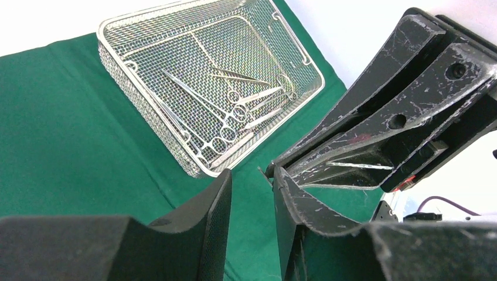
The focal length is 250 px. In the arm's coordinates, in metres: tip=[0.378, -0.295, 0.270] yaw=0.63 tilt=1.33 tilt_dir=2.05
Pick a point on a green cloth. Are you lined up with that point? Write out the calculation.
Green cloth: pixel (88, 165)
Where the gripper would land if lowered straight down: (159, 218)
Gap right in the image ≈ -0.096 m
Gap up in the image ≈ 0.057 m
Image right, in the arm's axes = (cos(yaw), sin(yaw)) = (cos(0.63), sin(0.63)) = (0.808, 0.589)
Image up, in the arm's axes = (-sin(yaw), cos(yaw)) = (-0.589, 0.808)
Move = gap right × image right + gap up × image up = -0.096 × (0.808, 0.589) + 0.057 × (-0.589, 0.808) = (-0.111, -0.010) m
Target = tip + move = (0.378, -0.295) + (-0.111, -0.010) = (0.267, -0.305) m
Length of the move = √((-0.111)² + (-0.010)²) = 0.111 m
Lined up (within 0.02 m)? 0.111 ≥ 0.02, so no
